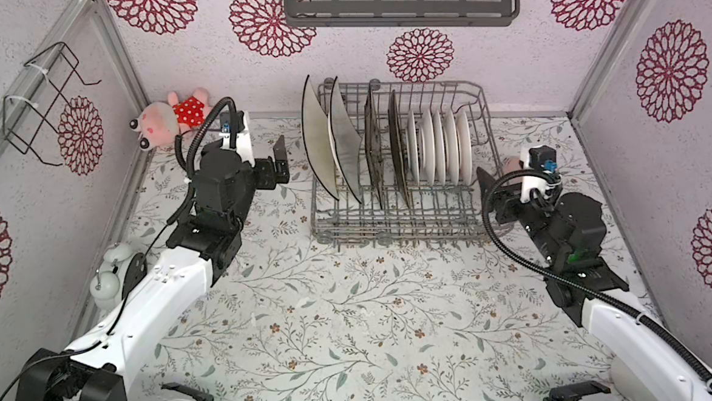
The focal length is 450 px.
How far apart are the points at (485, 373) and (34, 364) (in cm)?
70.6
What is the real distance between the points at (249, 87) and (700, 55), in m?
0.99
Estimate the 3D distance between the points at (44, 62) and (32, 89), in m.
0.07
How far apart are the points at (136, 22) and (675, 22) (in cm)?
117.0
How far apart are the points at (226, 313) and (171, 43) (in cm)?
64.9
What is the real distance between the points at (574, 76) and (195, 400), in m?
1.14
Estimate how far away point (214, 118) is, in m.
0.57
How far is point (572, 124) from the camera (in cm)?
125.0
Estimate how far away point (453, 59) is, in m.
1.16
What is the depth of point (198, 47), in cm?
111.5
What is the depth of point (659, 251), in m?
0.97
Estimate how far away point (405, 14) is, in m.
0.95
